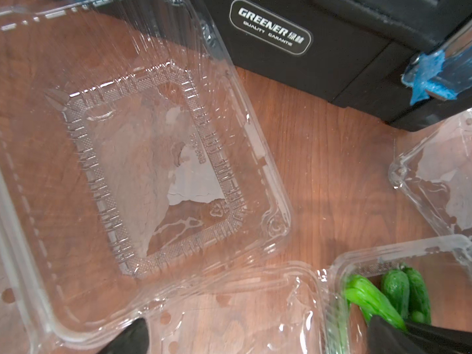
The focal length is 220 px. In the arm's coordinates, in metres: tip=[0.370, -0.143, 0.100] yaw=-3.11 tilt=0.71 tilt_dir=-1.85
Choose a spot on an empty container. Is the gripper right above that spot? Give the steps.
Empty container: at (267, 158)
Spot straight below the gripper: (234, 285)
Error right in the image ≈ 0.027 m
Error up in the image ≈ 0.099 m
Image right, in the arm's axes = (cos(yaw), sin(yaw)) = (cos(-3.11), sin(-3.11)) = (-1.000, -0.032)
Image up, in the arm's axes = (-sin(yaw), cos(yaw)) = (0.032, -1.000)
Move = error right * image right + error up * image up = 0.027 * (-1.000, -0.032) + 0.099 * (0.032, -1.000) = (-0.024, -0.100) m
Target = tip + move = (0.370, -0.143) + (-0.024, -0.100) = (0.346, -0.243) m
Length of the move = sqrt((-0.024)^2 + (-0.100)^2) = 0.103 m
Lined up (within 0.02 m)? 0.103 >= 0.02, so no
